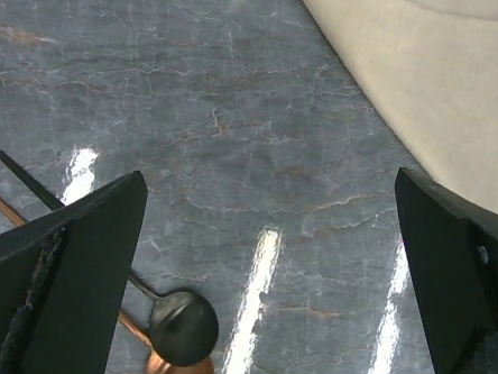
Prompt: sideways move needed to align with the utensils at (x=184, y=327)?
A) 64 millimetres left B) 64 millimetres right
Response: A

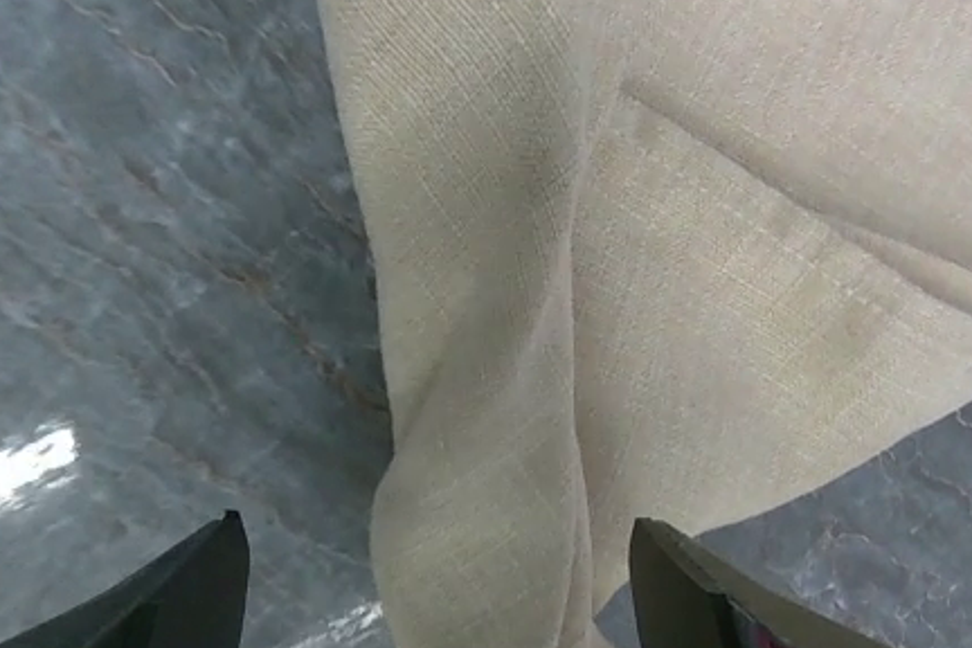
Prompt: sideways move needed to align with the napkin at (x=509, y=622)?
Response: 13 millimetres right

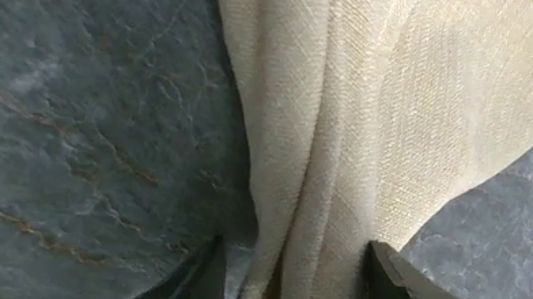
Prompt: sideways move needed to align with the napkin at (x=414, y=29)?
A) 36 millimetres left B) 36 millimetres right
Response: B

